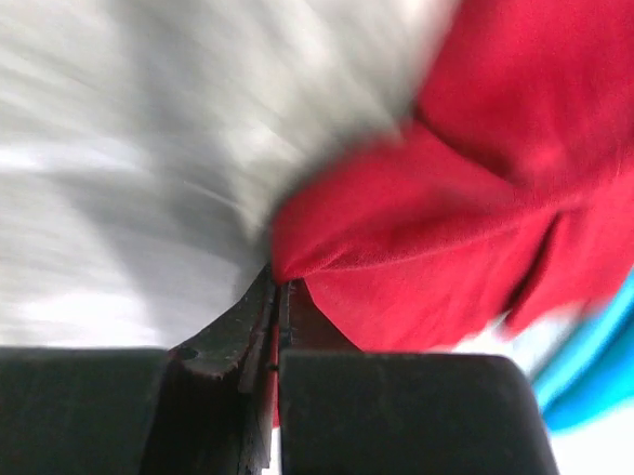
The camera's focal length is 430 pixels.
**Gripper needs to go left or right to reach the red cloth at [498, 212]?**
Right

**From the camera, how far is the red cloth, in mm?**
163 mm

